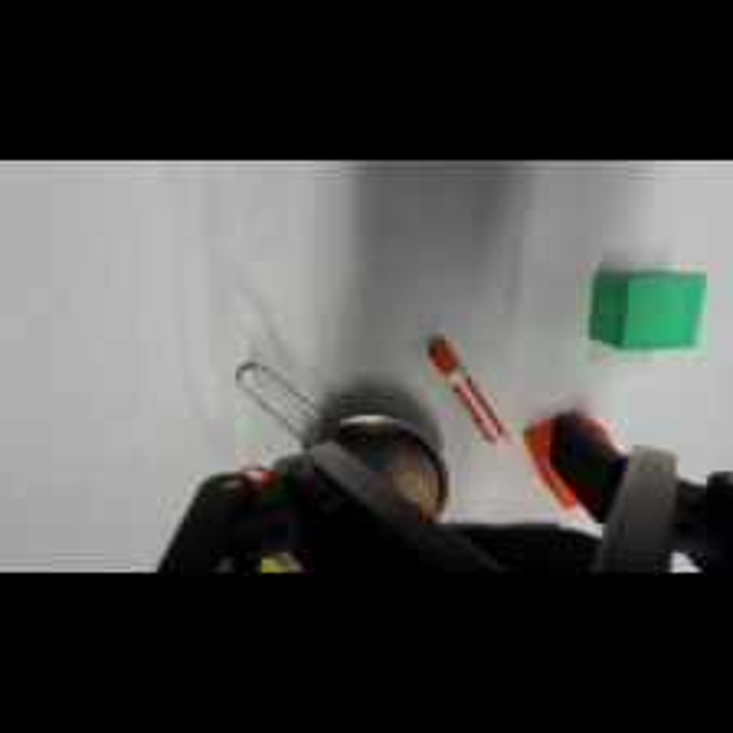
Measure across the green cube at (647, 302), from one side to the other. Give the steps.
Actual size ≈ 5.7 cm
Edge pixels: (647, 273), (647, 348)
Size in pixels = 348 − 273 = 75 px
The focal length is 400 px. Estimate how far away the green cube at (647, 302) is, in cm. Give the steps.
Distance = focal length × actual size / size in pixels = 400 × 5.7 / 75 = 30.4 cm
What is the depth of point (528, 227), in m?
0.333
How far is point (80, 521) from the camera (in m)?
0.418
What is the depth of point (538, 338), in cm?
35.8
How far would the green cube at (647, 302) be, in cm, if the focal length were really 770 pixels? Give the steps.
Distance = focal length × actual size / size in pixels = 770 × 5.7 / 75 = 58.5 cm
